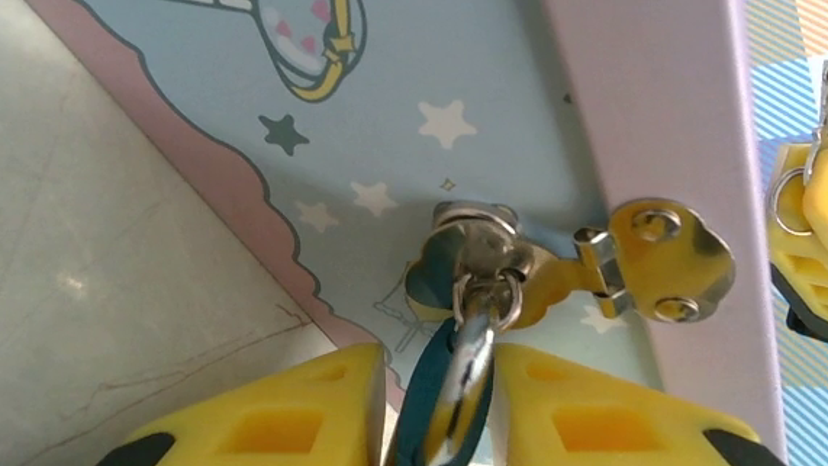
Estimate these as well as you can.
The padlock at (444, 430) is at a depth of 3 inches.
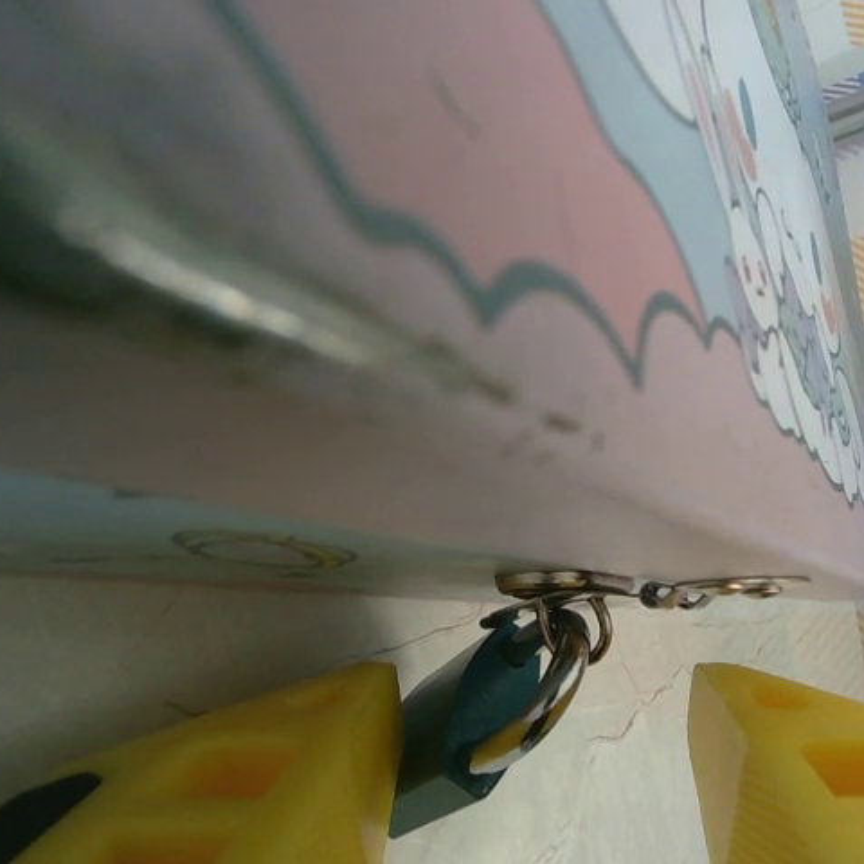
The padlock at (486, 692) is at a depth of 3 inches.
